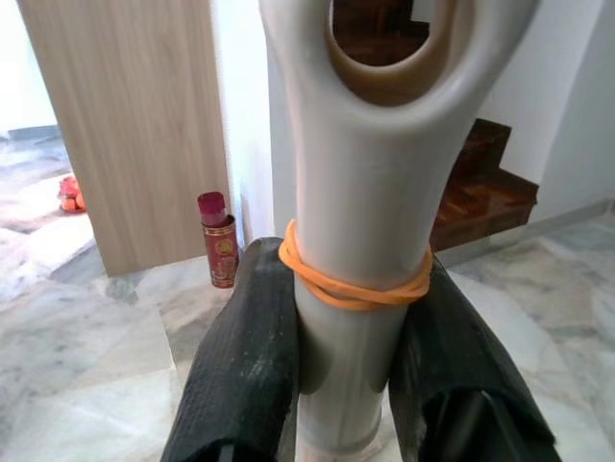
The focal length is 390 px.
### Could you estimate how far point (189, 171) is from the camera?
1.257 metres

### Need depth of point (54, 106) from the camera.
1.016 metres

### Point (117, 166) is how far from point (209, 254)?
0.376 metres

### the depth at point (209, 254)?
1.213 metres

### Where along the depth axis is point (117, 166), counting from the camera?
1.155 metres

